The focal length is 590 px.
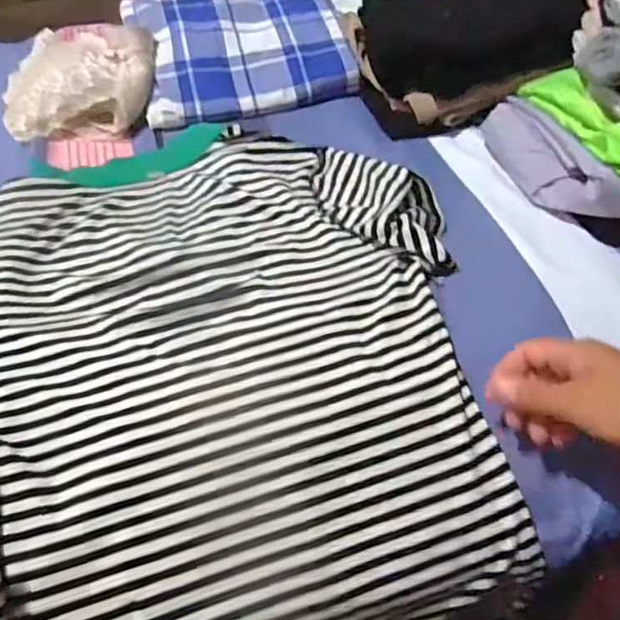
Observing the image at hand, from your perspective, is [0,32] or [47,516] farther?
[0,32]

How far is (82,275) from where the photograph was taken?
0.550 metres

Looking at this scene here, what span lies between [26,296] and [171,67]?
364 mm

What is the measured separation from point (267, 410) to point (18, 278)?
0.266 meters

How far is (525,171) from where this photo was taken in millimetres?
625

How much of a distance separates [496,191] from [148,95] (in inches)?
16.79

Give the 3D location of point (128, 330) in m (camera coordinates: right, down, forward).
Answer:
(-0.159, 0.018, 0.510)

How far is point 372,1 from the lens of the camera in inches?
30.99

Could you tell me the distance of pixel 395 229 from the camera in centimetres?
56.8

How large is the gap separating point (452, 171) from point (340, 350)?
0.912 ft

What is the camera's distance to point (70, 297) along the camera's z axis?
529 millimetres

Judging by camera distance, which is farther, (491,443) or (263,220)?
(263,220)

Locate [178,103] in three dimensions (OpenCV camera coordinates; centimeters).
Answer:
(-16.1, -25.4, 71.2)

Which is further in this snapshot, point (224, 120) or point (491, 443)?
point (224, 120)

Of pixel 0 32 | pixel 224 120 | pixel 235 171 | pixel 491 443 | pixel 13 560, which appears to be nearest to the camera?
pixel 13 560

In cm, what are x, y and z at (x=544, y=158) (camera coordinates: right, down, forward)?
(24.0, -15.6, 60.8)

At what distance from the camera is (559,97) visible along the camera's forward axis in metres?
0.608

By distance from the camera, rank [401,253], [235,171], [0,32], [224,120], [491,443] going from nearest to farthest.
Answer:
1. [491,443]
2. [401,253]
3. [235,171]
4. [224,120]
5. [0,32]

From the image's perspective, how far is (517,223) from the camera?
595mm

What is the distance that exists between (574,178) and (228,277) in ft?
1.139

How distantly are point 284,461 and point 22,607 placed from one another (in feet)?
0.687

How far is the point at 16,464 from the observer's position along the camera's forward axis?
427 millimetres

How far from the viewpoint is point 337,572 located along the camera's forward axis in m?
0.467
